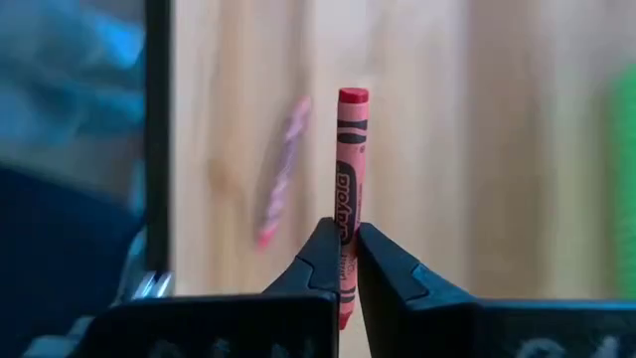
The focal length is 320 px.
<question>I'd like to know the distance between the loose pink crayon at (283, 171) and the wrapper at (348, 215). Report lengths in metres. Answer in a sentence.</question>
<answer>The wrapper at (348, 215) lies at a distance from the loose pink crayon at (283, 171) of about 0.115 metres.</answer>
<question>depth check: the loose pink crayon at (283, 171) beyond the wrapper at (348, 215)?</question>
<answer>yes</answer>
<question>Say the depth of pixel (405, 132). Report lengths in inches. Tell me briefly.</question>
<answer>The distance from the camera to pixel (405, 132) is 7.5 inches.</answer>
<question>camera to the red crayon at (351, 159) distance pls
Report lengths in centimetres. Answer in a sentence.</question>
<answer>The estimated depth of the red crayon at (351, 159) from the camera is 8.8 centimetres.</answer>
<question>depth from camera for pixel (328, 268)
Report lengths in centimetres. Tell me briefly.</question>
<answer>The camera is separated from pixel (328, 268) by 7.2 centimetres.</answer>
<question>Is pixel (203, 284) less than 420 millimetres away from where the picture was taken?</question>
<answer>yes</answer>
